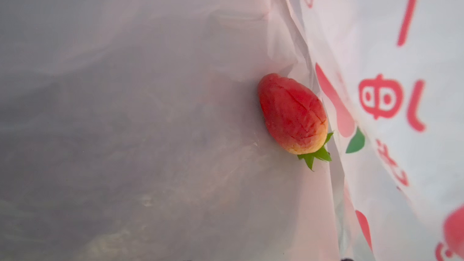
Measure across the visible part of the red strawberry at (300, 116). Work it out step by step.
Real span: about 4.7 cm
Edges: (268, 131), (323, 107)
Apparent span = sqrt((323 - 268)^2 + (131 - 107)^2) = 60 px
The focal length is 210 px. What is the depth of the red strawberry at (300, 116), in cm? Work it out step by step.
Distance from the camera = focal length * real span / apparent span = 210 * 4.7 / 60 = 16.4 cm
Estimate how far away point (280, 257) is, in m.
0.217
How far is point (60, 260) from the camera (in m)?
0.100
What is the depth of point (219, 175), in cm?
15.9
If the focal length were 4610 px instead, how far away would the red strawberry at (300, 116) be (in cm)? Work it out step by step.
Distance from the camera = focal length * real span / apparent span = 4610 * 4.7 / 60 = 361.1 cm
